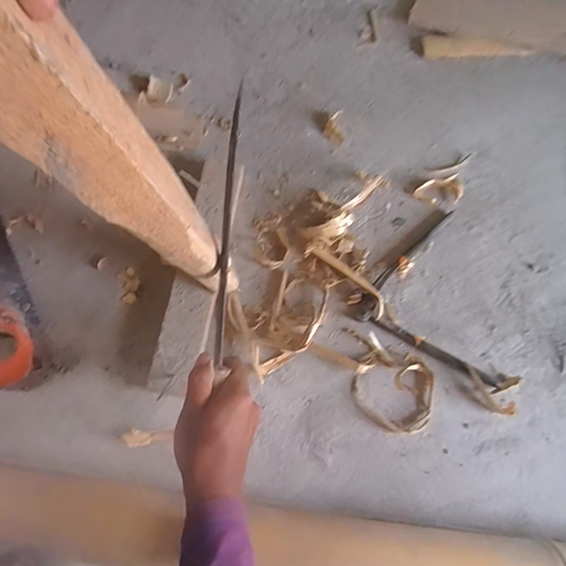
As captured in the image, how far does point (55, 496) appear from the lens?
0.492 meters

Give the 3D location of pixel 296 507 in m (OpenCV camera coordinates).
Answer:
(0.017, 0.270, 0.507)

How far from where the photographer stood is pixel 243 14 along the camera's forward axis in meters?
0.710

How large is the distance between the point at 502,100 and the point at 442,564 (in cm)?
66.4

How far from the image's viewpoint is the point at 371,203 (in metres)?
0.629

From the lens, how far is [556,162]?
0.643 metres

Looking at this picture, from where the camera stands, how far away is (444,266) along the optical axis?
23.49 inches

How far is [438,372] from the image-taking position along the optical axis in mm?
555

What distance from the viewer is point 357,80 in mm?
688

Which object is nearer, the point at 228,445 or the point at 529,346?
the point at 228,445

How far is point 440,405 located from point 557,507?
0.174 meters

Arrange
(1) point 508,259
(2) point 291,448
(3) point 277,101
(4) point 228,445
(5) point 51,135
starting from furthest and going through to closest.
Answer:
(3) point 277,101 > (1) point 508,259 > (2) point 291,448 > (4) point 228,445 > (5) point 51,135

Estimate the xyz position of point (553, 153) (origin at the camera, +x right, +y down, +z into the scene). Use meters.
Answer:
(0.416, -0.199, 0.648)

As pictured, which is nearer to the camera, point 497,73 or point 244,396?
point 244,396

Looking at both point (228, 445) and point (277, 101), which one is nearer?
point (228, 445)

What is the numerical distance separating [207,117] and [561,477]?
2.269ft

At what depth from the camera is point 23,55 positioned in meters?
0.148

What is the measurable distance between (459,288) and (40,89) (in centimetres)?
55.1

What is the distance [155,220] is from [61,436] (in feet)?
1.219

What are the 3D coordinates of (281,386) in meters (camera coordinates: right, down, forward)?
(-0.003, 0.135, 0.550)

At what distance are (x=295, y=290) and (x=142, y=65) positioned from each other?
442 mm

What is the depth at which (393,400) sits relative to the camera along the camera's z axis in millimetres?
543

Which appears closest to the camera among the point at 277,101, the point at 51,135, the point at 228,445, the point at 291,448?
the point at 51,135
